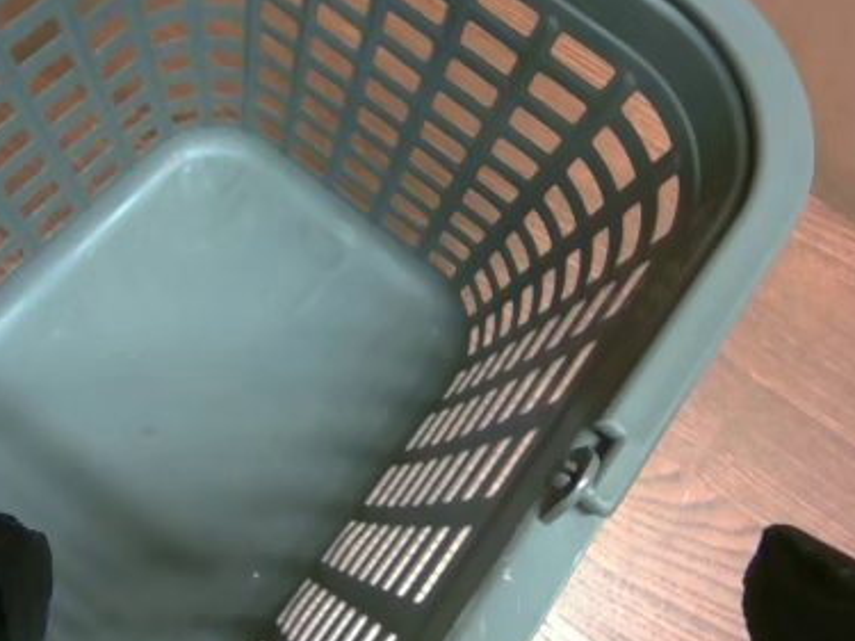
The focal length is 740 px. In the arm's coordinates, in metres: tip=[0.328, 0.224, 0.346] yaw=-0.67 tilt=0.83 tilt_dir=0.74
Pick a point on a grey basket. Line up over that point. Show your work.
Grey basket: pixel (229, 206)
Where the gripper would land: (279, 570)
Offset right in the image ≈ -0.045 m
Offset up in the image ≈ 0.216 m
Image right, in the arm's axes = (cos(yaw), sin(yaw)) = (cos(-0.67), sin(-0.67)) = (0.784, -0.621)
Image up, in the arm's axes = (-sin(yaw), cos(yaw)) = (0.621, 0.784)
Move = offset right * image right + offset up * image up = -0.045 * (0.784, -0.621) + 0.216 * (0.621, 0.784) = (0.099, 0.197) m
Goal = tip + move = (0.328, 0.224) + (0.099, 0.197) = (0.427, 0.421) m
Distance to move = sqrt(0.099^2 + 0.197^2) = 0.220 m
Lined up to begin with (within 0.02 m)? 0.220 >= 0.02, so no
